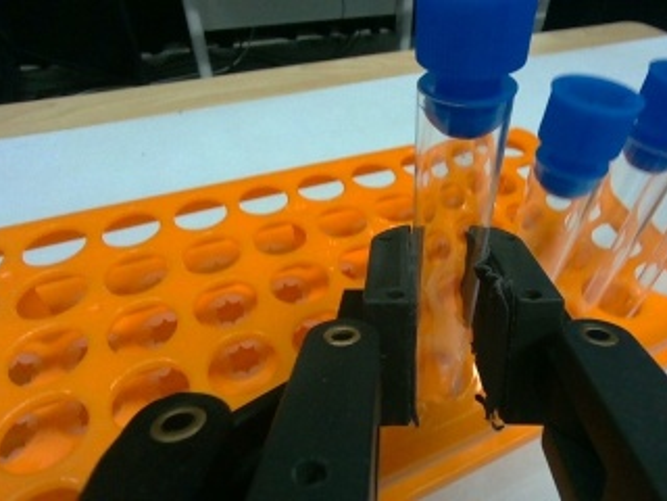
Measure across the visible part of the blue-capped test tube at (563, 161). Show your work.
Physical size: about 3.3 cm
Edges: (524, 241), (604, 80)
Size in pixels = sqrt((604 - 524)^2 + (241 - 80)^2) = 180 px
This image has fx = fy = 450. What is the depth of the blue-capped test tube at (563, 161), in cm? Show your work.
Depth = focal length * physical size / size in pixels = 450 * 3.3 / 180 = 8.2 cm
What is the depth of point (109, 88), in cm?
159.5
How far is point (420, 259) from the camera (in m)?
0.080
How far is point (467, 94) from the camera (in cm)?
6.1
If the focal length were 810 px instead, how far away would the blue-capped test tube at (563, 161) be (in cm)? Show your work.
Depth = focal length * physical size / size in pixels = 810 * 3.3 / 180 = 14.8 cm
